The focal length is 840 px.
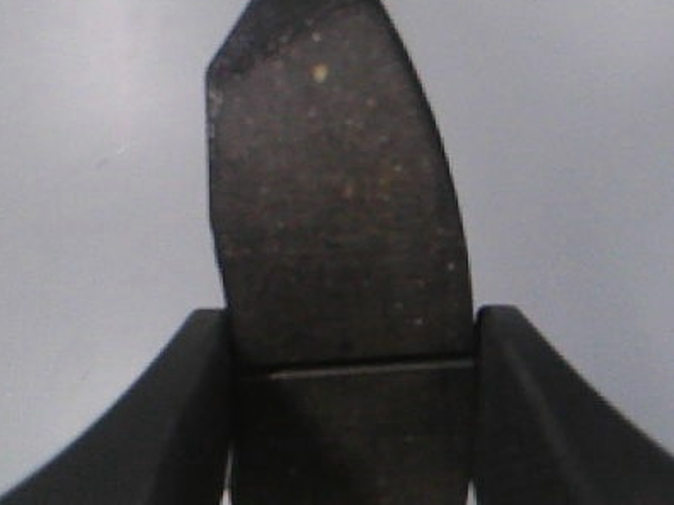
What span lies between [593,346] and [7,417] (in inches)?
30.02

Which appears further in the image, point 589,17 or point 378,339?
point 589,17

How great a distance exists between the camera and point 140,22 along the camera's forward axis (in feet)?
4.338

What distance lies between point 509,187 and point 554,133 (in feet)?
0.374

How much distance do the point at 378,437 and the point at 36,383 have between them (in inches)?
43.11

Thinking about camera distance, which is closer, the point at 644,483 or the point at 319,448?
the point at 644,483

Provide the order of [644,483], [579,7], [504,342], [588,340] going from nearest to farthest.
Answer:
[644,483] < [504,342] < [588,340] < [579,7]

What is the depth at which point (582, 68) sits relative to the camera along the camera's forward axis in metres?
1.273

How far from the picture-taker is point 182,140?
1241 mm

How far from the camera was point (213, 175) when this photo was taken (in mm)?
112

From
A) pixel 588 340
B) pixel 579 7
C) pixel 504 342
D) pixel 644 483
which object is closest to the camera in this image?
pixel 644 483

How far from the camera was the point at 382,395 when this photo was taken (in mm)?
115

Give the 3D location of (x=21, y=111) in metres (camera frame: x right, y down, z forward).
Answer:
(-0.480, -0.216, 1.276)

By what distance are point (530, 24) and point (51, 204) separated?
783mm

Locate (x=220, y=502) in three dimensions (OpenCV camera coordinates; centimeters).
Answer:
(-1.5, 3.2, 11.2)

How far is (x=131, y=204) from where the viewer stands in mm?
1209

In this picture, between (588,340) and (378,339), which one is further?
(588,340)

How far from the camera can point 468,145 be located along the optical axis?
1.241m

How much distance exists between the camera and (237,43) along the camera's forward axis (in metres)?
0.113

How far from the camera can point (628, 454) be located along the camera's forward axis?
3.25 inches

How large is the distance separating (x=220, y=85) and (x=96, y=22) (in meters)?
1.320

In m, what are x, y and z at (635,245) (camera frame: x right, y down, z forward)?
(0.417, -0.010, 1.169)

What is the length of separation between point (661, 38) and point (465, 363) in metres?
1.317
